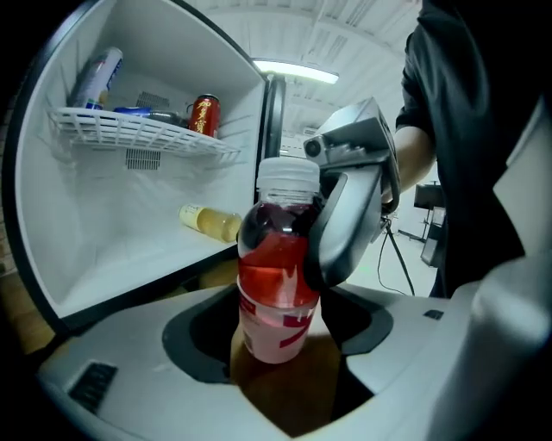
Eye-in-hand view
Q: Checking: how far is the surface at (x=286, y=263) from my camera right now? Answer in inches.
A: 2.5 in.
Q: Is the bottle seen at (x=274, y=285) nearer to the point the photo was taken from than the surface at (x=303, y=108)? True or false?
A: True.
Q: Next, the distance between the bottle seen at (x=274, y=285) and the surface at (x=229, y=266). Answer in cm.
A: 23.7 cm.
